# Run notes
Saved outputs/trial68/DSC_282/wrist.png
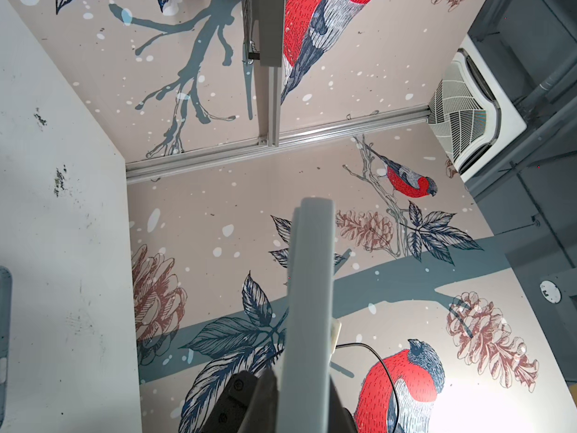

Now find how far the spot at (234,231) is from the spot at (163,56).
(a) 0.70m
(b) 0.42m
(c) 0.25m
b
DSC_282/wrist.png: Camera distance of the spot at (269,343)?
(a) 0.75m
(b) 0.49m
a
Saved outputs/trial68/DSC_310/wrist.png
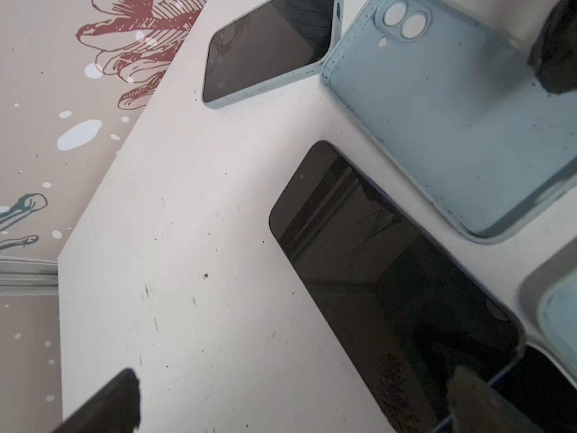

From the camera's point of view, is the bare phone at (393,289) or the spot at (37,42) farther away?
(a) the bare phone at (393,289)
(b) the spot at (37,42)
b
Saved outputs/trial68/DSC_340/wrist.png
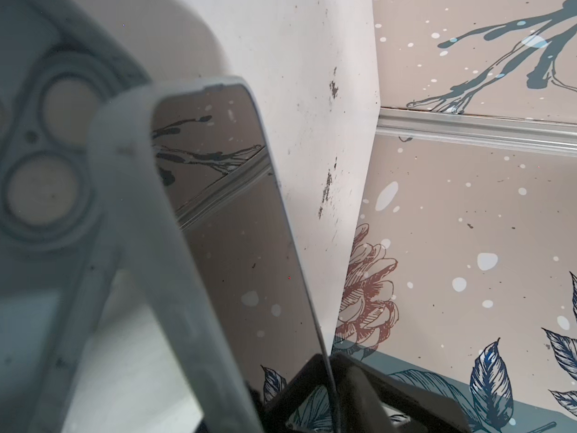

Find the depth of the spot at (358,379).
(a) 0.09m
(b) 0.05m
a
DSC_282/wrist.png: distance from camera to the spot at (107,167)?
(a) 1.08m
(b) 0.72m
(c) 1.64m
b
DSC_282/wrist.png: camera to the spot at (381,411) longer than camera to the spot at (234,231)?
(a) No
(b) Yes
a
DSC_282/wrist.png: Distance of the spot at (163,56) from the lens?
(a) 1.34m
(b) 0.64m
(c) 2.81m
b
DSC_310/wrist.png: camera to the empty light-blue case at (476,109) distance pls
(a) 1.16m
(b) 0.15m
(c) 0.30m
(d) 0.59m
b
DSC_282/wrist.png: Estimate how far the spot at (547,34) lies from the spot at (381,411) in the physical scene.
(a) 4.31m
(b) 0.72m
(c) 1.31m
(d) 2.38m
d
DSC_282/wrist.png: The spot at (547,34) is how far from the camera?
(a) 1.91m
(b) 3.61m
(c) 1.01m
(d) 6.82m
a
